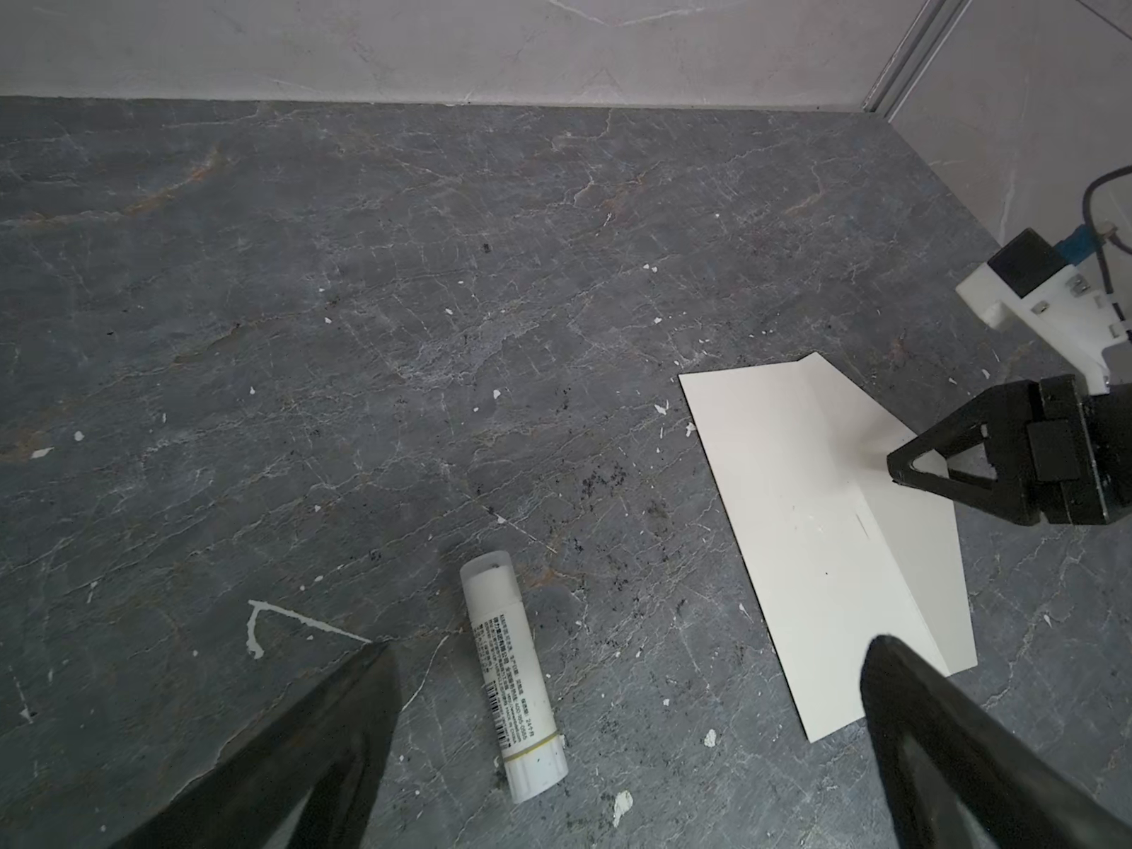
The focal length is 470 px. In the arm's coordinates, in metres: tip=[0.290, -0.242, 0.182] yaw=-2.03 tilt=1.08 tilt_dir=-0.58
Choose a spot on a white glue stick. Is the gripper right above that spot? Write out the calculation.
White glue stick: pixel (513, 683)
Spot straight below the gripper: (552, 718)
Gap right in the picture: about -0.018 m
Gap up in the picture: about 0.012 m
Picture right, in the arm's axes = (cos(yaw), sin(yaw)) = (cos(-2.03), sin(-2.03)) = (-0.443, -0.896)
Picture up, in the arm's axes = (-sin(yaw), cos(yaw)) = (0.896, -0.443)
Move = gap right * picture right + gap up * picture up = -0.018 * (-0.443, -0.896) + 0.012 * (0.896, -0.443) = (0.019, 0.011) m
Target = tip + move = (0.290, -0.242) + (0.019, 0.011) = (0.309, -0.231) m
Length of the move = sqrt(0.019^2 + 0.011^2) = 0.022 m
Lined up (within 0.02 m)? 0.022 >= 0.02, so no
